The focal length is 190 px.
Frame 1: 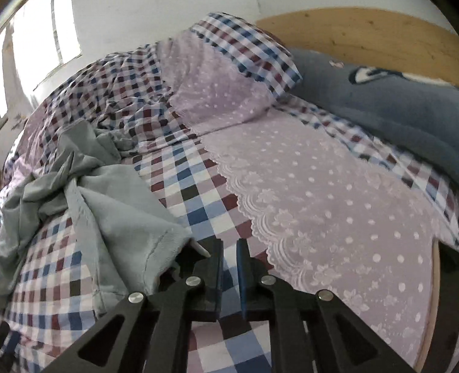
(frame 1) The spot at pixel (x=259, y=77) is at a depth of 428 millimeters.
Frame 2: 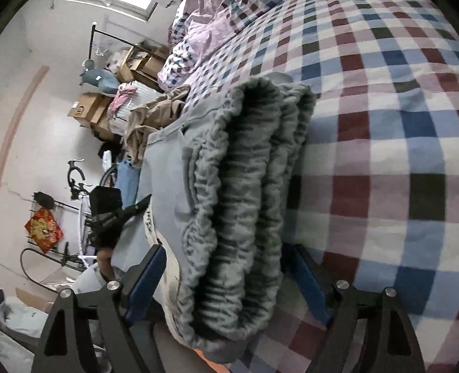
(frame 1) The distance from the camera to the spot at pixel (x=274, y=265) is 164 millimeters.
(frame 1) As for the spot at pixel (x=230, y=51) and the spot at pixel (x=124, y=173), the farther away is the spot at pixel (x=230, y=51).
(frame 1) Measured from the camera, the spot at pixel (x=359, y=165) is 257 millimeters away.
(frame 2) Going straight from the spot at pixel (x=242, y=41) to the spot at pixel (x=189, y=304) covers 493 millimeters.
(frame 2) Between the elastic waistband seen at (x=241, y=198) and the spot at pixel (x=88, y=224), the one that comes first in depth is the elastic waistband seen at (x=241, y=198).
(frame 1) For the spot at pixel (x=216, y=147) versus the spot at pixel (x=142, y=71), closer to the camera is the spot at pixel (x=216, y=147).
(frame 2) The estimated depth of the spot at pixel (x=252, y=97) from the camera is 98 millimeters.
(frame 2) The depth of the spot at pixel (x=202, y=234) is 90 millimeters.
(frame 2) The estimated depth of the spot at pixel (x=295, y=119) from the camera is 103 millimeters.
